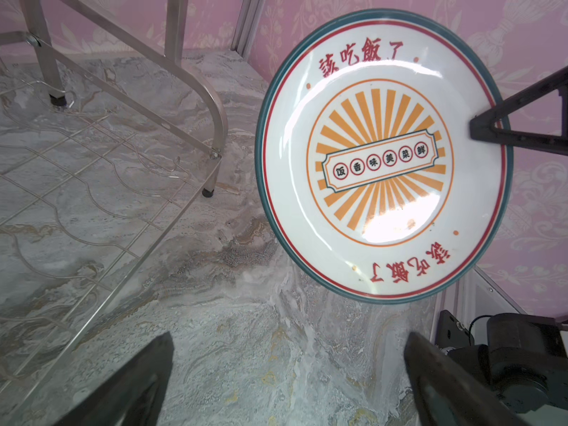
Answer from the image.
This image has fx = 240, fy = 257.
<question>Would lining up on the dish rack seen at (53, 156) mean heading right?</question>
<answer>No</answer>
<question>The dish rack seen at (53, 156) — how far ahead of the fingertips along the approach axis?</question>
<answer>0.224 m</answer>
